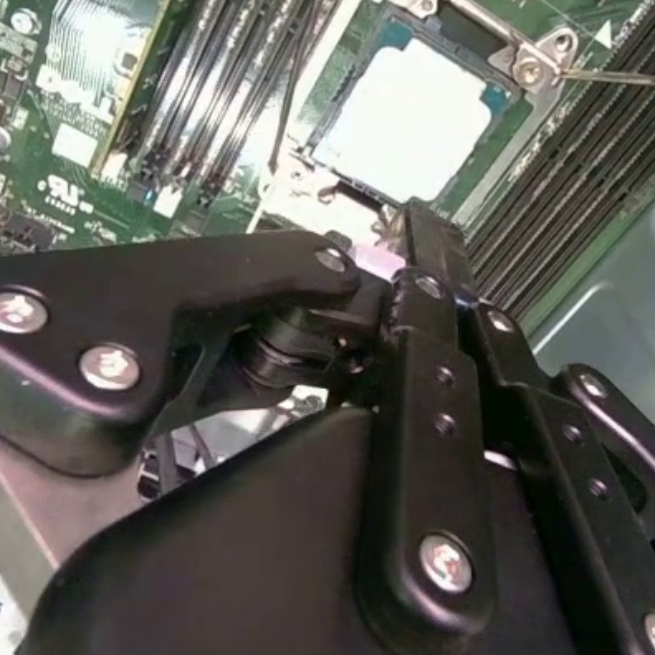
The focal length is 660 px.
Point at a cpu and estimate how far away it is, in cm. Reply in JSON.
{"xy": [420, 118], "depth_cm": 21.6}
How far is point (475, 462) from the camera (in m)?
0.079
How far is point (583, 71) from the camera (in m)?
0.208
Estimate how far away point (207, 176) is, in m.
0.232
